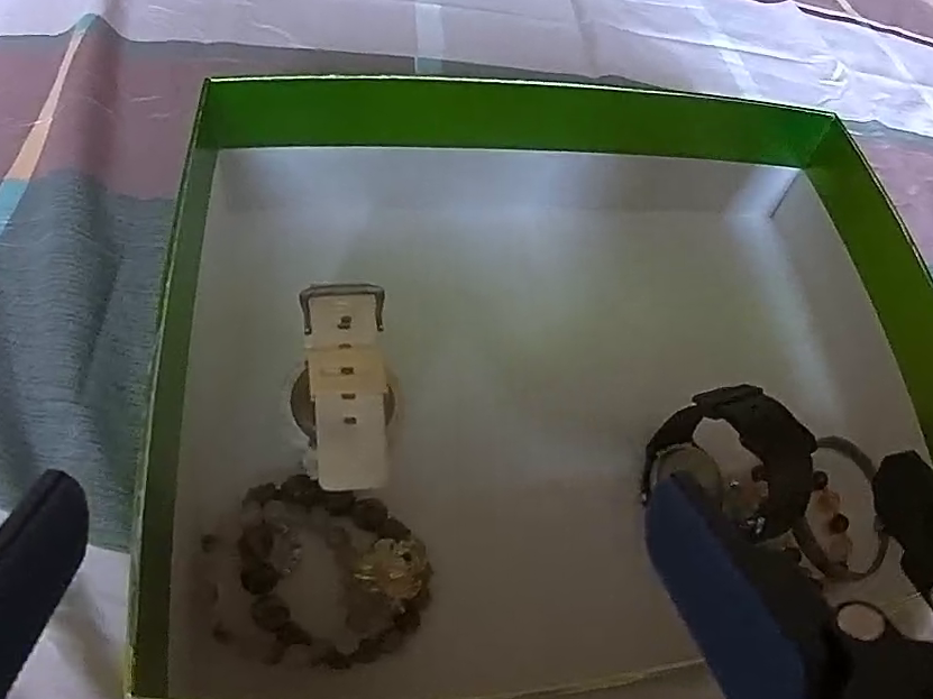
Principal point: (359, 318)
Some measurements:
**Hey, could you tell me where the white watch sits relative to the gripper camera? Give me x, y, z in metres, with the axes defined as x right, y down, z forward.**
(-0.004, 0.033, 0.185)

